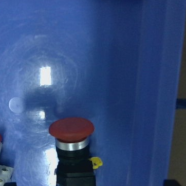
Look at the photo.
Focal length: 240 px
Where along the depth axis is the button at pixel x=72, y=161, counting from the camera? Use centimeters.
19.8
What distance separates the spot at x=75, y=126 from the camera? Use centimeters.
20.3
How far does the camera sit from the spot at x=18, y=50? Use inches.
8.1
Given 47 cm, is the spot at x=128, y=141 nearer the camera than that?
Yes.
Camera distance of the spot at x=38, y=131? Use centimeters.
22.0
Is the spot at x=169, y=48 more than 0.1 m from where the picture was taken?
Yes.
